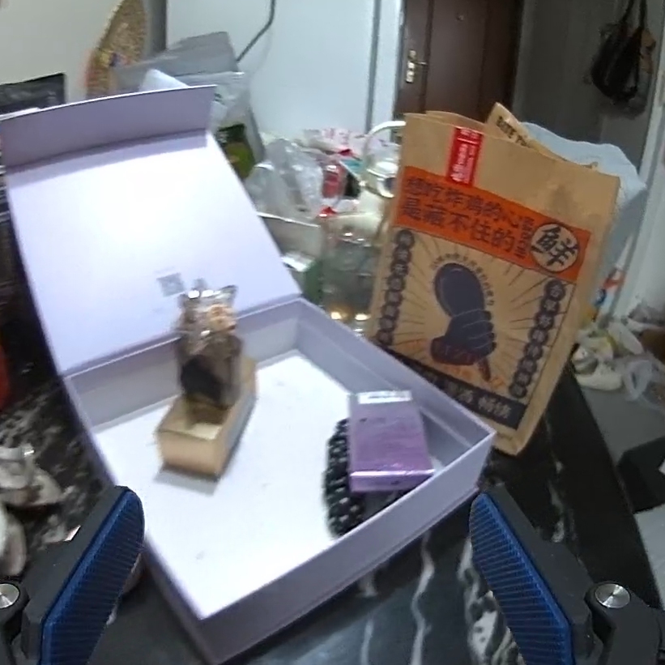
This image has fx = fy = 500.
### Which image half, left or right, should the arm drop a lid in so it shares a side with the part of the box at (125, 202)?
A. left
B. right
A.

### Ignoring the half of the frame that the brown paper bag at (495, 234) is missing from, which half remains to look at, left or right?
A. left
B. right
B.

